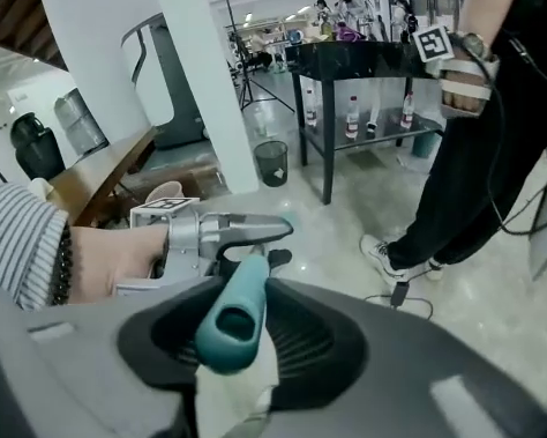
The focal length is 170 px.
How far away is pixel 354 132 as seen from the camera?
2.882 feet

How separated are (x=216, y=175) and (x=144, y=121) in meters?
0.915

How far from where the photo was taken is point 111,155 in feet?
1.165

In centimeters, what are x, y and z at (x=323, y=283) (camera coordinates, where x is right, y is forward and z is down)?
(24.0, 82.4, 30.7)

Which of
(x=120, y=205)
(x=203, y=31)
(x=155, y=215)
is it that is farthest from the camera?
(x=120, y=205)

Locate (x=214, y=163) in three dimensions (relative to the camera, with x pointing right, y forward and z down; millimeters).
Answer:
(-395, 1080, -369)

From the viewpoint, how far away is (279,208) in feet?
3.748

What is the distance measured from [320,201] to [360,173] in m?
0.426

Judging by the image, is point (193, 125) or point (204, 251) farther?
point (193, 125)

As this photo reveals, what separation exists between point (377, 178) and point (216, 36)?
1345 millimetres

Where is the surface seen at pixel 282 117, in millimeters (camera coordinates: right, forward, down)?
(93, 1303, -834)

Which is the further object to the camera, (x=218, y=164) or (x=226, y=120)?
(x=218, y=164)

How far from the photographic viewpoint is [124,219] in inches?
49.36

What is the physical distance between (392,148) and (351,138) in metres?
0.815

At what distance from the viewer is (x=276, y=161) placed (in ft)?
3.678

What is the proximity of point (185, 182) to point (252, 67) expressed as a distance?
5400 millimetres

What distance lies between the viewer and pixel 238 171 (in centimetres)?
113.8

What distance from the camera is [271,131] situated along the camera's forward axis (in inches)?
47.23

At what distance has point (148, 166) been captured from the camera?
1193 millimetres

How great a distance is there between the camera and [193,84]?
2.234ft

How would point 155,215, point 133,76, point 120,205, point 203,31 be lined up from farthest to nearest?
point 120,205 > point 133,76 > point 203,31 > point 155,215

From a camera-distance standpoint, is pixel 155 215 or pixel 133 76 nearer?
pixel 155 215

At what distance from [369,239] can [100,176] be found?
3.623 feet
